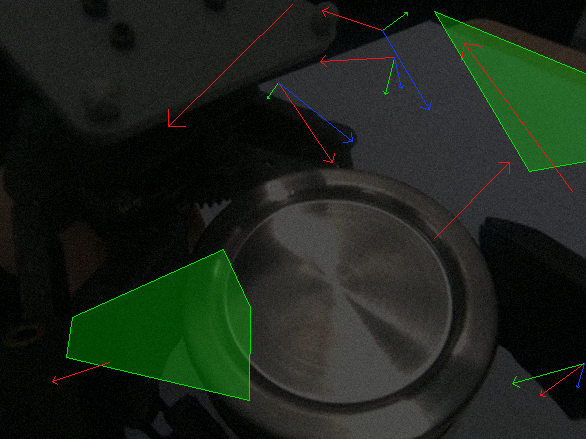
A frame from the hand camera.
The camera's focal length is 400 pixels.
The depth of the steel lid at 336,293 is 8.2 centimetres.
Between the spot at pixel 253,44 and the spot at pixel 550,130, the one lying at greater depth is the spot at pixel 550,130.
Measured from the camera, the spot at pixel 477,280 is 8.2 centimetres away.
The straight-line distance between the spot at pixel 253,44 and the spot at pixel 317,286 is 5.1 centimetres.
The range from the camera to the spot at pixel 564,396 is 7.3 centimetres.
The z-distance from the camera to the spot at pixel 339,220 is 9.0 centimetres.
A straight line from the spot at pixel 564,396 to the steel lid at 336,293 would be 4.6 centimetres long.
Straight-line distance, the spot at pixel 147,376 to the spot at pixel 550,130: 41.0 centimetres.
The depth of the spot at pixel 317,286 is 8.3 centimetres.
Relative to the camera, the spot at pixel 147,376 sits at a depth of 7.2 centimetres.
